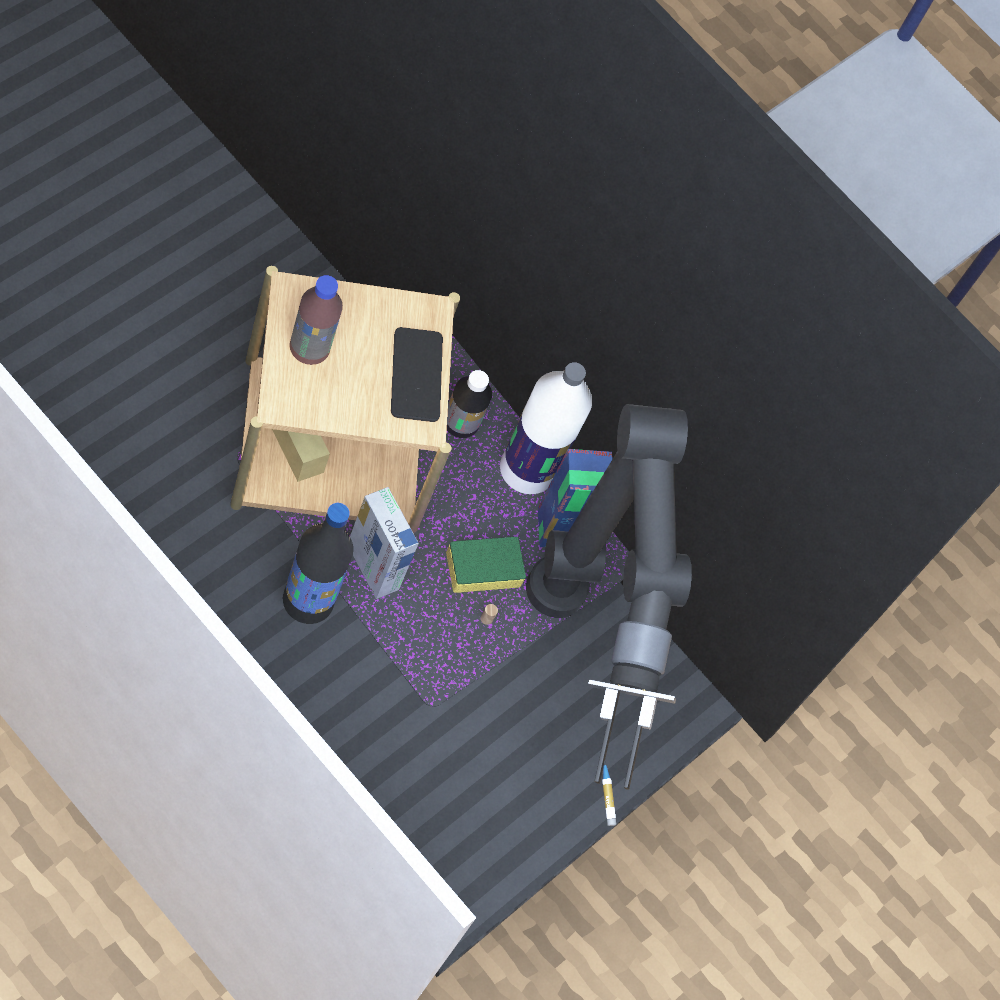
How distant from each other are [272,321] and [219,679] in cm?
58.1

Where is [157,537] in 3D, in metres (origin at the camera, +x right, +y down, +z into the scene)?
(-0.500, 0.055, 3.438)

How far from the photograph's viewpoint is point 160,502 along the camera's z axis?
136.34 inches

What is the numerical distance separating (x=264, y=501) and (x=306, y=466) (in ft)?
0.271

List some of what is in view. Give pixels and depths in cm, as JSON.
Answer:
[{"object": "phone", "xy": [416, 374], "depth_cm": 332.5}, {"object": "marker", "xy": [608, 797], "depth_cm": 306.5}]

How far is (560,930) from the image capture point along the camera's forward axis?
402.9cm

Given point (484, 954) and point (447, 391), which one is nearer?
point (447, 391)

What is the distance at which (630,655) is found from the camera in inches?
121.36

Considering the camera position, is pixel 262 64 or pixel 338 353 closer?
pixel 338 353

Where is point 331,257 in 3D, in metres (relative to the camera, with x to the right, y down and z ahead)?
(-0.321, -0.462, 4.490)

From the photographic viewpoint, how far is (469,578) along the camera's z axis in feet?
11.387

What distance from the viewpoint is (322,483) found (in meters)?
3.513

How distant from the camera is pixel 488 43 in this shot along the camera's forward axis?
367.1 centimetres

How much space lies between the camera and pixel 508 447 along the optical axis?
355.0cm

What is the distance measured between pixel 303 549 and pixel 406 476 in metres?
0.330

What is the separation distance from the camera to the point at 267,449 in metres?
3.519

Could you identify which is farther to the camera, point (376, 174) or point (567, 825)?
point (376, 174)

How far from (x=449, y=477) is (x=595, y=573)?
1.027 ft
